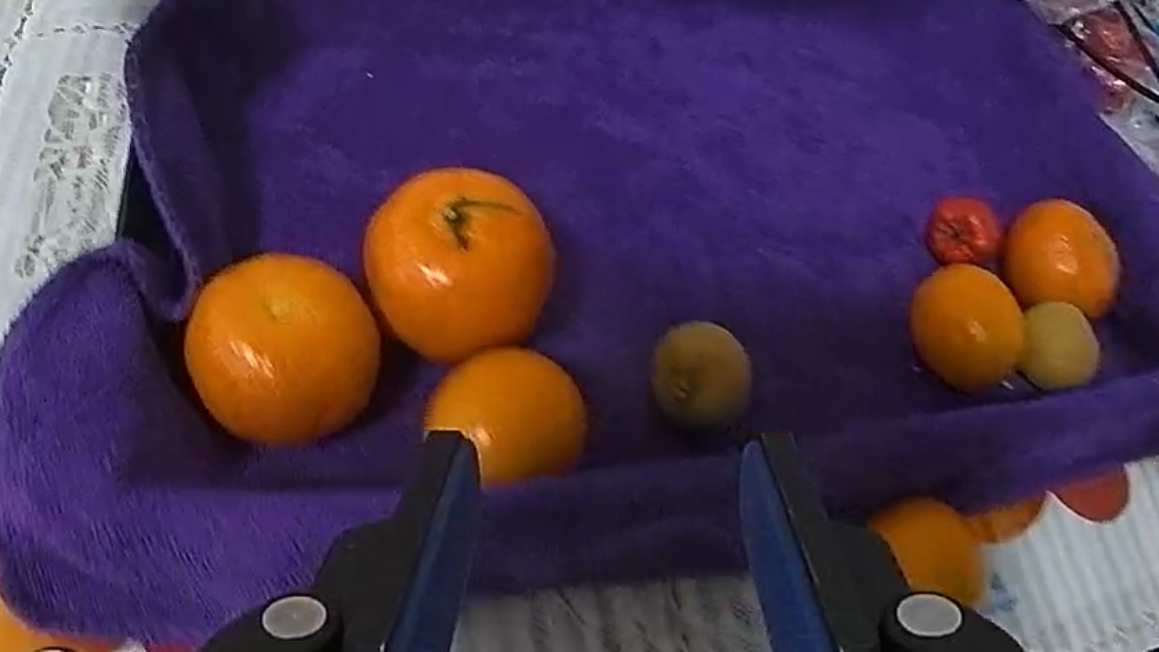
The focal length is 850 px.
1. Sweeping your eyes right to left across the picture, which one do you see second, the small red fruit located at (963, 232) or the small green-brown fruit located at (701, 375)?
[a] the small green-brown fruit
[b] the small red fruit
a
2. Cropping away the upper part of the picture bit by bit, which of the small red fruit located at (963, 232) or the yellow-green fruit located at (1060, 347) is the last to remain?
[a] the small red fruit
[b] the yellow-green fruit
b
